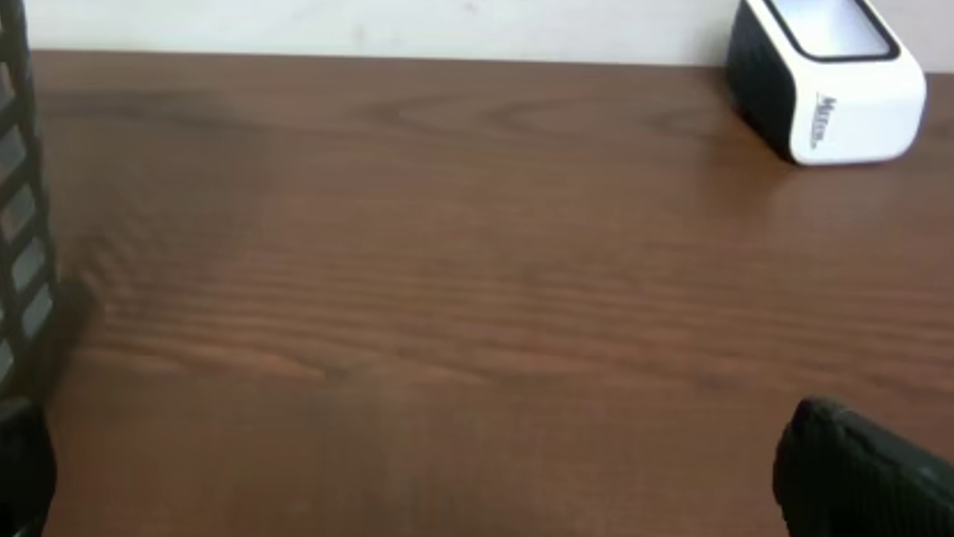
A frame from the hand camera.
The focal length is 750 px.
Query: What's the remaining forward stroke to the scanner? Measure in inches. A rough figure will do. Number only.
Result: 14
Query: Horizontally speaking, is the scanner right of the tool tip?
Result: yes
